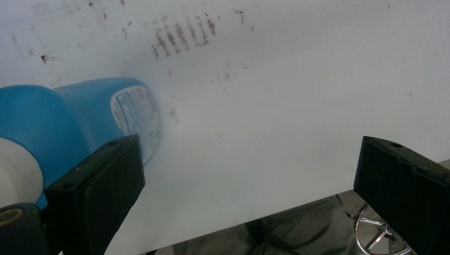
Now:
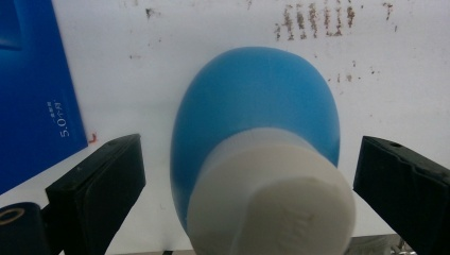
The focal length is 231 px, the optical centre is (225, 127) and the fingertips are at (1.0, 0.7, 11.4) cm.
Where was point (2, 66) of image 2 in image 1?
out of view
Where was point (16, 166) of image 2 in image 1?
out of view
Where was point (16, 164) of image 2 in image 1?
out of view
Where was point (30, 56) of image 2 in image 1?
out of view
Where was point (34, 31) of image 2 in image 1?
out of view
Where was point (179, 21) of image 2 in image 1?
[72, 60]
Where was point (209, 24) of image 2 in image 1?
[97, 58]
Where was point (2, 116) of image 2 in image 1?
out of view
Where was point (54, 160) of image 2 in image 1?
out of view
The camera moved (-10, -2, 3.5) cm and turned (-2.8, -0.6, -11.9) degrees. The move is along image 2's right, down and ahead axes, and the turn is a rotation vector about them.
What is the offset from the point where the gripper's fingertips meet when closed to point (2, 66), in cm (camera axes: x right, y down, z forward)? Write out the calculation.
Same point in image 1: out of view, so can't triangulate
Depth by eye ≈ 15.4 cm
Right of the camera = (x - centre x) * depth / focal length = (2 - 225) * 15.4 / 231 = -14.9 cm
Down from the camera = (y - centre y) * depth / focal length = (66 - 127) * 15.4 / 231 = -4.1 cm
Offset = (right, down, depth) - fingertips = (-14.9, -4.1, 15.4) - (1.0, 0.7, 11.4) = (-15.9, -4.8, 4.0) cm
Is that point where the fingertips would close? no
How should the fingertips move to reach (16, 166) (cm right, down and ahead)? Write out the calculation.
Same point in image 1: out of view, so can't triangulate
Depth by eye ≈ 15.6 cm
Right of the camera = (x - centre x) * depth / focal length = (16 - 225) * 15.6 / 231 = -14.1 cm
Down from the camera = (y - centre y) * depth / focal length = (166 - 127) * 15.6 / 231 = 2.6 cm
Offset = (right, down, depth) - fingertips = (-14.1, 2.6, 15.6) - (1.0, 0.7, 11.4) = (-15.1, 1.9, 4.2) cm
Is that point where the fingertips would close? no
